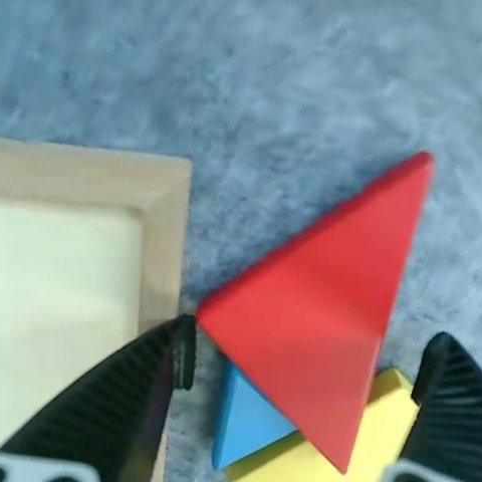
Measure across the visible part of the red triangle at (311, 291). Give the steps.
Real size ≈ 3.8 cm
Edges: (244, 272), (389, 314)
Size in pixels = √((389 − 244)² + (314 − 272)²) = 151 px
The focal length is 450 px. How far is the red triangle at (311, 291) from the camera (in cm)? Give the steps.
Distance = focal length × real size ÷ size in pixels = 450 × 3.8 ÷ 151 = 11.3 cm
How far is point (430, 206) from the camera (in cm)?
10.9
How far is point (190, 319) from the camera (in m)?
0.117
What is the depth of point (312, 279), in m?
0.109
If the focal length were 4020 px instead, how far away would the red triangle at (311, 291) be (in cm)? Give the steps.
Distance = focal length × real size ÷ size in pixels = 4020 × 3.8 ÷ 151 = 101.2 cm
